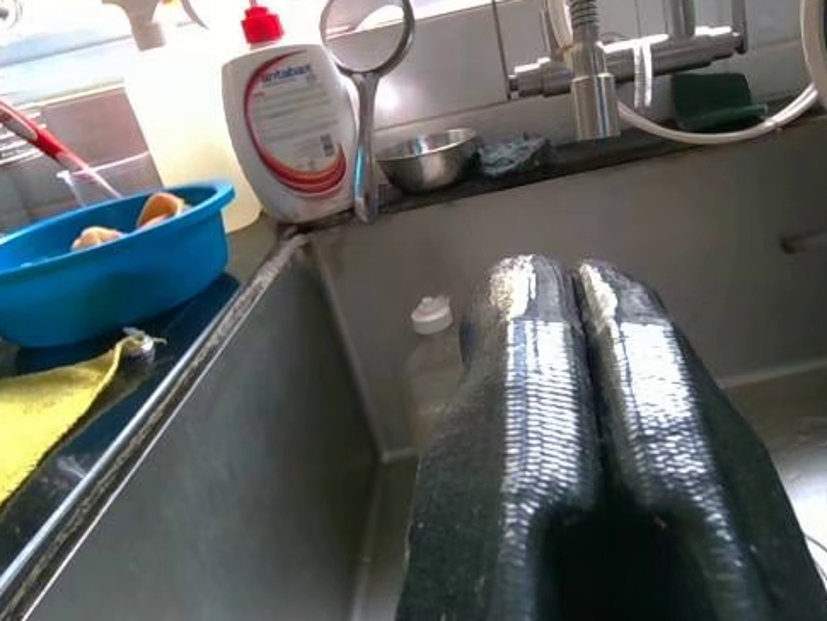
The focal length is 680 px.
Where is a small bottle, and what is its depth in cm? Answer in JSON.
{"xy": [285, 98], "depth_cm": 50.7}
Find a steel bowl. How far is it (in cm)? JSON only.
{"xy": [437, 159], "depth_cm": 53.0}
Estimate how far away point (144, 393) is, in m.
0.303
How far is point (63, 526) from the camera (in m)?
0.227
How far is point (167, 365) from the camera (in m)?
0.326
